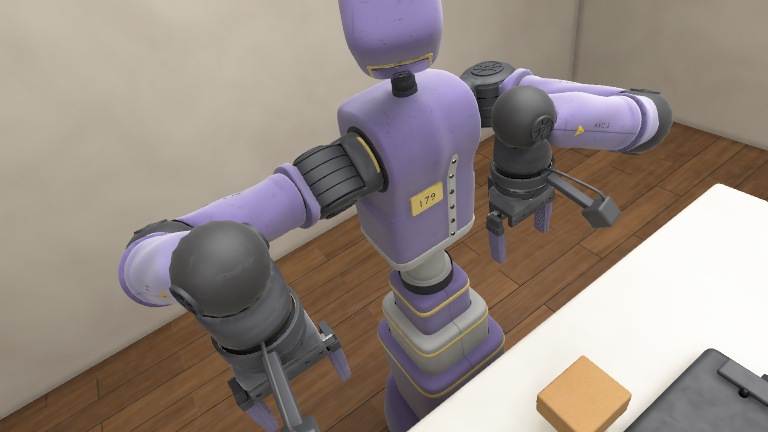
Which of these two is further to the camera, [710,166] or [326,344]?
[710,166]

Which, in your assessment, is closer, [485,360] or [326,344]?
[326,344]

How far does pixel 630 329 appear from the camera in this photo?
0.759 meters

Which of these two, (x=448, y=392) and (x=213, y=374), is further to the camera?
(x=213, y=374)

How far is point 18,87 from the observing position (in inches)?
51.63

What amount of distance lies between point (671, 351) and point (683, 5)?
6.788ft

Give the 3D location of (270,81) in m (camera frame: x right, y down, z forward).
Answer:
(-0.459, -0.544, 1.727)

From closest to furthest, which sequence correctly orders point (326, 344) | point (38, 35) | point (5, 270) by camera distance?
point (326, 344)
point (38, 35)
point (5, 270)

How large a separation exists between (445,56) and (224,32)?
1081mm

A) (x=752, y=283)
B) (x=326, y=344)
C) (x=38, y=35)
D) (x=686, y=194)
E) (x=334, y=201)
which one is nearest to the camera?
(x=326, y=344)

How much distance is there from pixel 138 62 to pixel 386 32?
4.434 feet

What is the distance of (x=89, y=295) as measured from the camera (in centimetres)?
173.5

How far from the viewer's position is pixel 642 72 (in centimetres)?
239.0

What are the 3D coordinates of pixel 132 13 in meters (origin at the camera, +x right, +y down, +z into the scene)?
(-0.812, -0.654, 1.379)

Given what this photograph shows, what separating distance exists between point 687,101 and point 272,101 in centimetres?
213.6

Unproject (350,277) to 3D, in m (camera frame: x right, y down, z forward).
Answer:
(-0.156, 0.286, 1.986)

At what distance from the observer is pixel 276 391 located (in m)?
0.272

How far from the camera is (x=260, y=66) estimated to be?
1.678 m

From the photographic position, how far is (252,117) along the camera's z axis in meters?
1.756

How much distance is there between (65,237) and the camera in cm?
158.4

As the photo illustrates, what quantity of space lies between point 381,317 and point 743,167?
1.843m

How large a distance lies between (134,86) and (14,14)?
34.5cm

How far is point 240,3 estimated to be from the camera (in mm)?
1535
